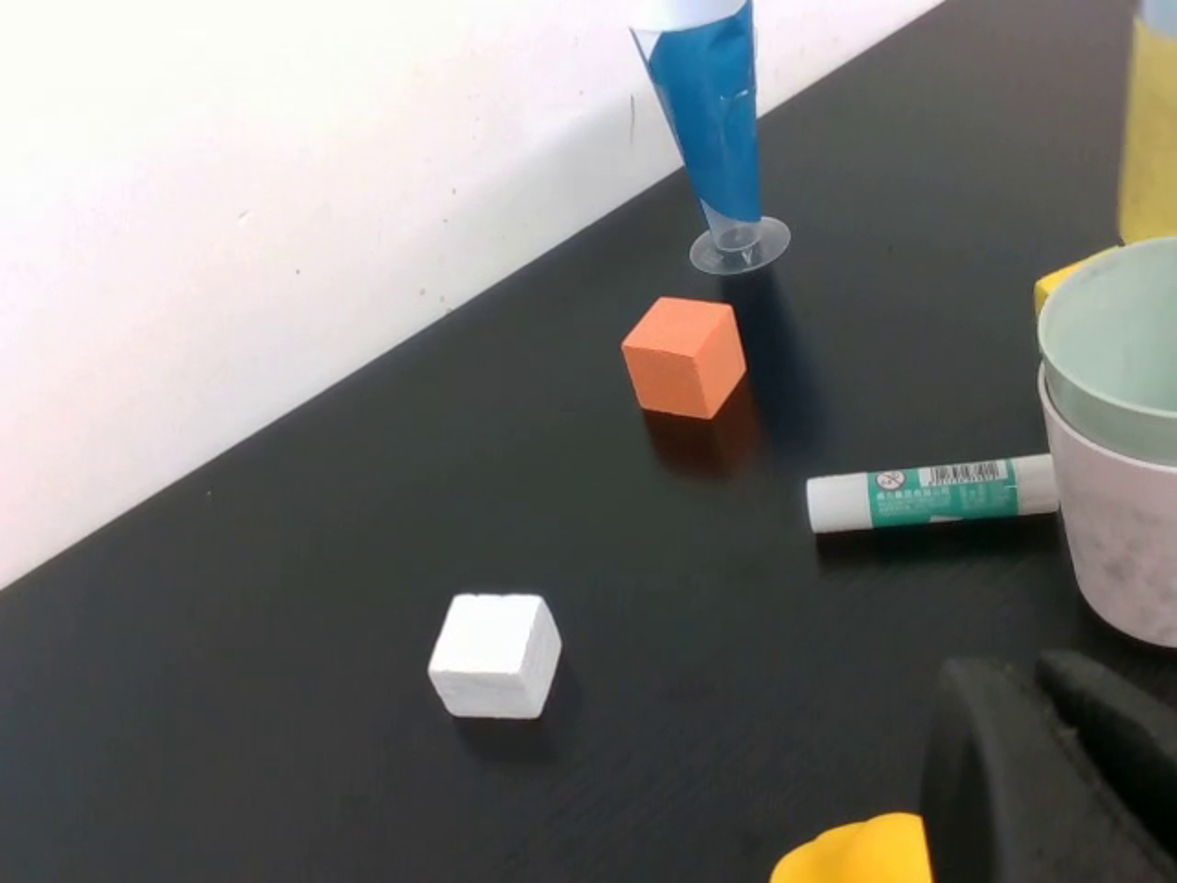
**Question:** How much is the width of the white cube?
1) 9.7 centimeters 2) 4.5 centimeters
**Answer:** 2

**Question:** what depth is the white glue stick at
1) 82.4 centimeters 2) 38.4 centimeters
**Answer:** 2

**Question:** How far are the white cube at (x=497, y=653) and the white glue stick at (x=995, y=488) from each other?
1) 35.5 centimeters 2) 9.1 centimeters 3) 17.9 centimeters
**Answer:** 3

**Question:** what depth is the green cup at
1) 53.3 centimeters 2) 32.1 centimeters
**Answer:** 2

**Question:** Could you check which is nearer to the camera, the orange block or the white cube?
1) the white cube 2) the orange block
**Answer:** 1

